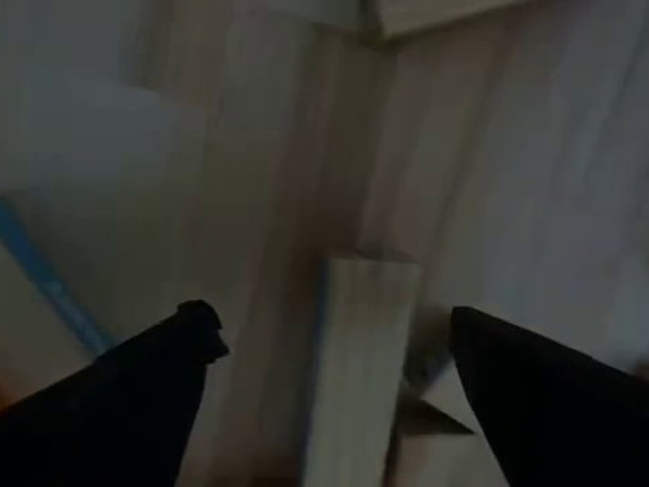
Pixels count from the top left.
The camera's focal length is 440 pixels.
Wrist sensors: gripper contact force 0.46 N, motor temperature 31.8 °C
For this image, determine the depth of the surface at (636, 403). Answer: Approx. 63 mm
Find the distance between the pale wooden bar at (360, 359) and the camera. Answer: Approx. 124 mm
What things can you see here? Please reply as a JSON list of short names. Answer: ["pale wooden block", "blue strip-like object", "wood-grain surface", "two dark gripper fingers", "part of another wooden piece at the top edge"]
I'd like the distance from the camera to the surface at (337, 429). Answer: Approx. 128 mm
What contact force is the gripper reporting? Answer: The gripper is reporting a contact force of 0.46 N.
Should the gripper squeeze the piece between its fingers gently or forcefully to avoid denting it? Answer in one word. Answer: Gently
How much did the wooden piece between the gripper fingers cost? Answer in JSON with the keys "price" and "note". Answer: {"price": null, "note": "The photo can't show what it cost, so I can't tell."}
